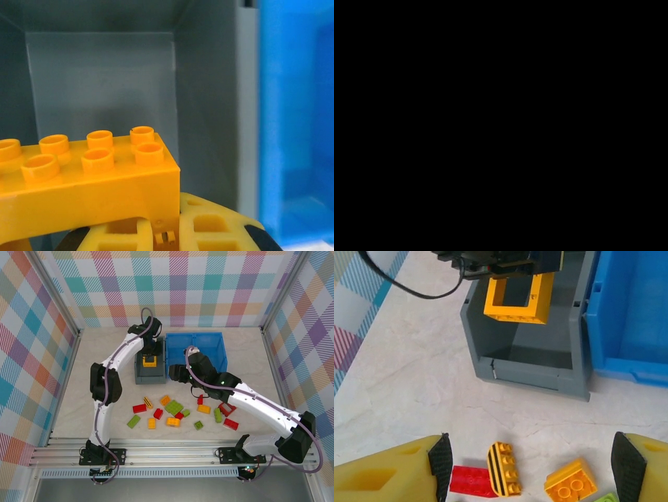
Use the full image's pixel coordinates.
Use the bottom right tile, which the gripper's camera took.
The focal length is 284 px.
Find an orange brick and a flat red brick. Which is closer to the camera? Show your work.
Orange brick: at (570, 483), depth ≈ 29.6 cm
Flat red brick: at (472, 480), depth ≈ 35.2 cm
Depths: 29.6 < 35.2
Closer: orange brick
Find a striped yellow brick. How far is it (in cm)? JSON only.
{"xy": [502, 469], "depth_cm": 32.8}
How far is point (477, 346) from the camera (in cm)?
36.3
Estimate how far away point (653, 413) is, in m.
0.313
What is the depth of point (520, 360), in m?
0.414
